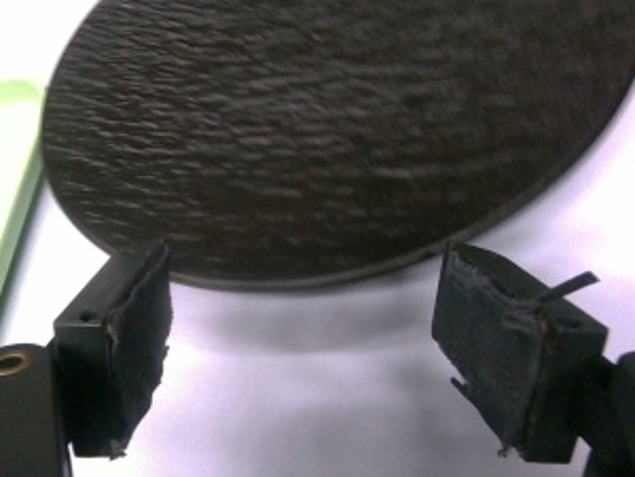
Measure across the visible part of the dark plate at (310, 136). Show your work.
Real size: about 17.8 cm
Opposite edges: (43, 143), (591, 143)
Size in the image = 591 - 43 = 548 px
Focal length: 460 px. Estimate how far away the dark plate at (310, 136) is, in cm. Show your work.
Distance from the camera = focal length * real size / size in the image = 460 * 17.8 / 548 = 14.9 cm
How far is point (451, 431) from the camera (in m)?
0.11
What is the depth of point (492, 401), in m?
0.08
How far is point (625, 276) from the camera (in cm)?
11.8
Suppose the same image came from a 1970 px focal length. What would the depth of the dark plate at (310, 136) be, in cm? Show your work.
Distance from the camera = focal length * real size / size in the image = 1970 * 17.8 / 548 = 64.0 cm
